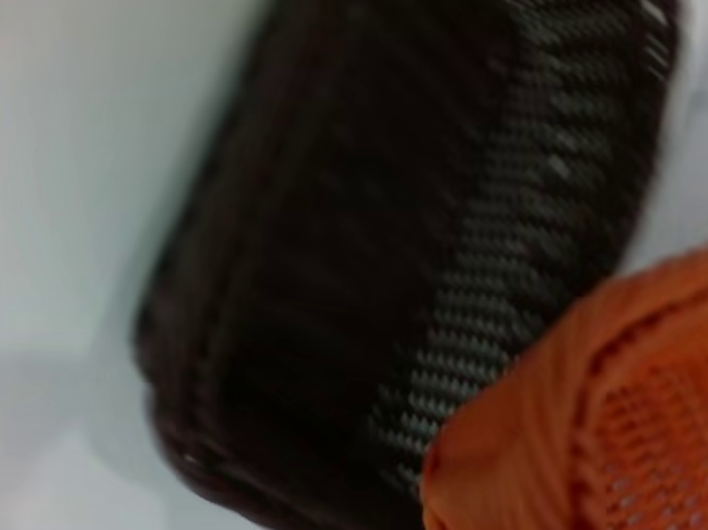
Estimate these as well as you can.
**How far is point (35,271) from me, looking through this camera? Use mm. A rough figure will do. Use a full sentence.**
The depth of point (35,271) is 271mm.

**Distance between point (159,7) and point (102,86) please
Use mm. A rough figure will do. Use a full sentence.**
Taking depth into account, point (159,7) and point (102,86) are 34mm apart.

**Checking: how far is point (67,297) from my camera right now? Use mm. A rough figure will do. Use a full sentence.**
The estimated depth of point (67,297) from the camera is 277mm.

